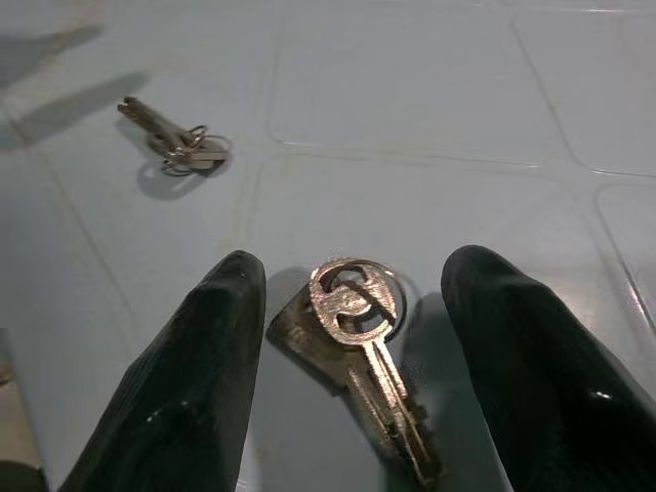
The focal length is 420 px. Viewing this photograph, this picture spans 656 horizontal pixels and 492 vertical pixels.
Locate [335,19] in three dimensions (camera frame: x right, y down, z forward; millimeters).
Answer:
(5, -103, 195)

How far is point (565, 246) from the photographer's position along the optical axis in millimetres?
118

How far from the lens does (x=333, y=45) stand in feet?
0.598

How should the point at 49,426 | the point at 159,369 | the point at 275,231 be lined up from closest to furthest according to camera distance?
the point at 159,369 < the point at 49,426 < the point at 275,231

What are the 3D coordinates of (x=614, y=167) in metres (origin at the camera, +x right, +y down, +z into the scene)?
(0.095, -0.024, 0.136)

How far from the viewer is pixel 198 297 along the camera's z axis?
2.97 inches

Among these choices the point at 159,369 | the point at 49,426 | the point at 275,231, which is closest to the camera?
the point at 159,369

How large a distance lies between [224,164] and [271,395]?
0.254ft

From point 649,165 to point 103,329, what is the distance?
0.173 metres

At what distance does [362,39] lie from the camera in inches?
7.28

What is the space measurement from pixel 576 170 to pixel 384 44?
0.315 ft

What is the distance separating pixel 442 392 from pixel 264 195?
0.253ft

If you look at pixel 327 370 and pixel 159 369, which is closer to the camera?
pixel 159 369

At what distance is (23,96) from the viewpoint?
0.168 metres

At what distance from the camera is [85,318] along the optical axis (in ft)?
0.368

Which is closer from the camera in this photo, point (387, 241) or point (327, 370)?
point (327, 370)

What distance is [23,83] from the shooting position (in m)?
0.174

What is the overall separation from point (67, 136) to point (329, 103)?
0.097 meters

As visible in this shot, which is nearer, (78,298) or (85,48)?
(78,298)

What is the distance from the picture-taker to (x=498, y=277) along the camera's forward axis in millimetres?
83

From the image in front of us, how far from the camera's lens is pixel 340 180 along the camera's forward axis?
135mm

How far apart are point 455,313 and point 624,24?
0.581ft

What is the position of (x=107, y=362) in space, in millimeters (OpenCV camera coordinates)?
(-55, 30, 105)
